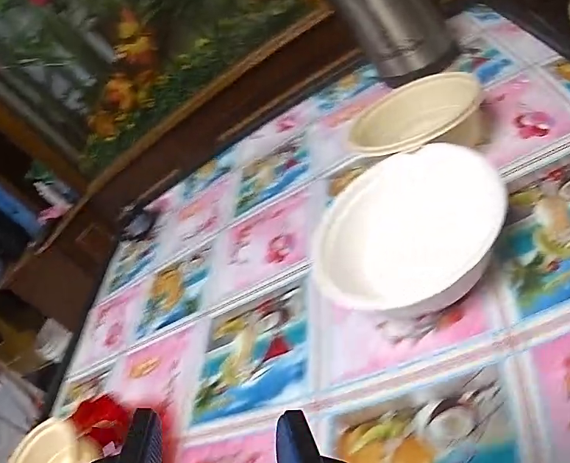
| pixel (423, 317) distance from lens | 313 mm |
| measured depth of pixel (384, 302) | 279 mm |
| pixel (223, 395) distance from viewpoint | 378 mm |
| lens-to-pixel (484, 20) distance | 567 mm |
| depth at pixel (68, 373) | 611 mm |
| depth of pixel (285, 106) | 762 mm |
